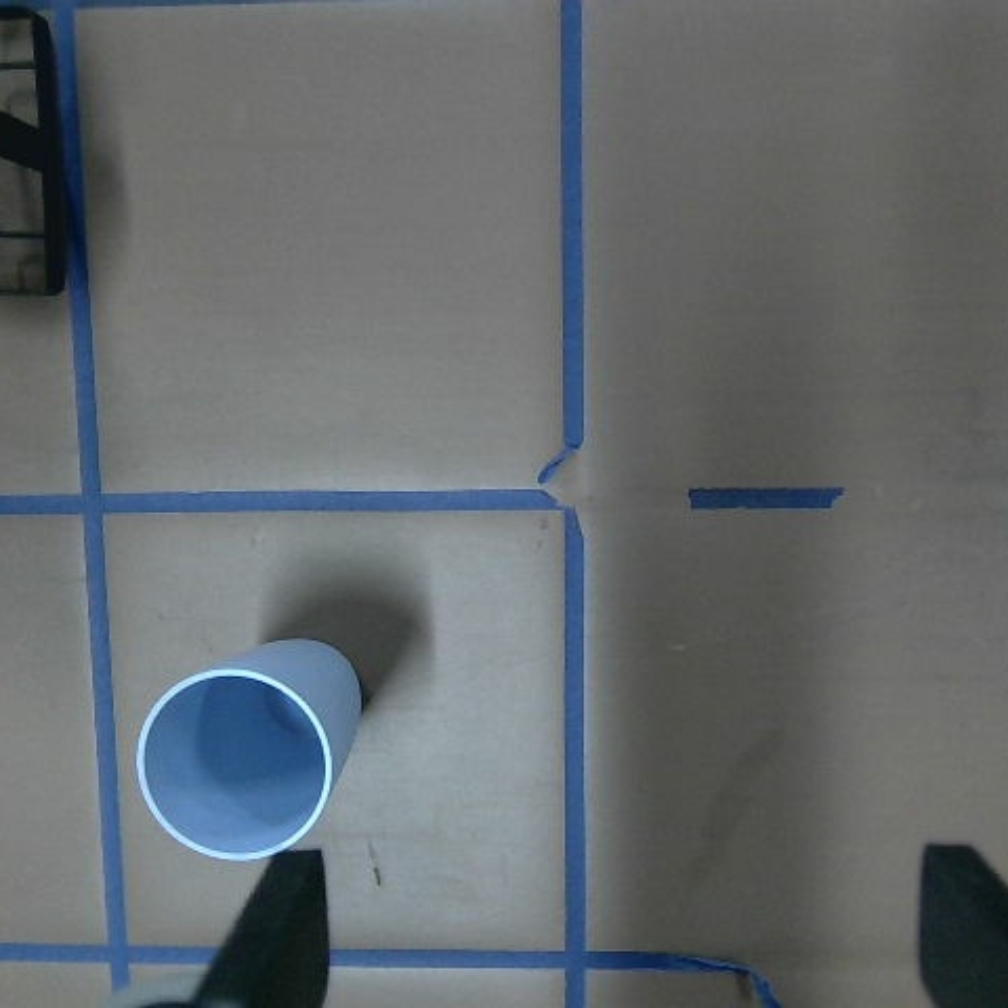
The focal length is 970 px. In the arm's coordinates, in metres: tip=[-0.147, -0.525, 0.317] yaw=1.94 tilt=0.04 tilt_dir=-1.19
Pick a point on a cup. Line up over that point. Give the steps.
Cup: pixel (242, 746)
Where the gripper would land: (604, 555)
Gap right in the image ≈ -0.173 m
Gap up in the image ≈ -0.087 m
Image right, in the arm's axes = (cos(yaw), sin(yaw)) = (cos(1.94), sin(1.94)) = (-0.361, 0.933)
Image up, in the arm's axes = (-sin(yaw), cos(yaw)) = (-0.933, -0.361)
Move = gap right * image right + gap up * image up = -0.173 * (-0.361, 0.933) + (-0.087) * (-0.933, -0.361) = (0.144, -0.130) m
Goal = tip + move = (-0.147, -0.525) + (0.144, -0.130) = (-0.003, -0.655) m
Distance to move = sqrt(0.144^2 + (-0.130)^2) = 0.194 m
Lined up before moving (within 0.02 m)? 0.194 >= 0.02, so no
